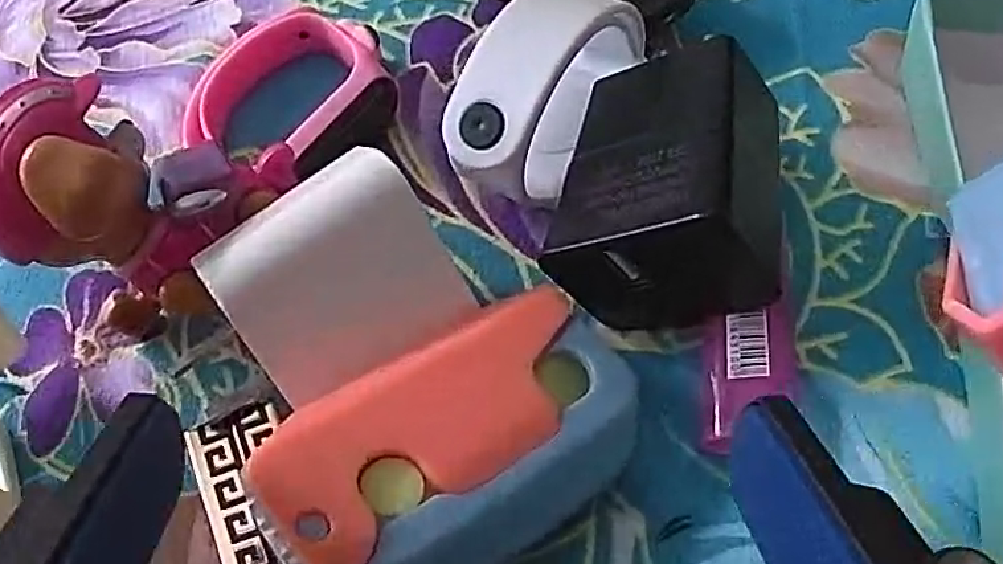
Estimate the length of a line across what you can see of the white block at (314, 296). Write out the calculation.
True size ≈ 4.0 cm
Edges: (245, 341), (431, 221)
Size in pixels = √((431 - 245)² + (341 - 221)²) = 221 px
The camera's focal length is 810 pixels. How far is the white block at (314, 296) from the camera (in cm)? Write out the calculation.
Depth = focal length · true size / size in pixels = 810 · 4.0 / 221 = 14.7 cm
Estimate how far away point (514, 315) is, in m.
0.15
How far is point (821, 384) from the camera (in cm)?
14.9
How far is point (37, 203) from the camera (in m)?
0.14
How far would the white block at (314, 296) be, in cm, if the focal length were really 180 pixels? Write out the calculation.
Depth = focal length · true size / size in pixels = 180 · 4.0 / 221 = 3.3 cm
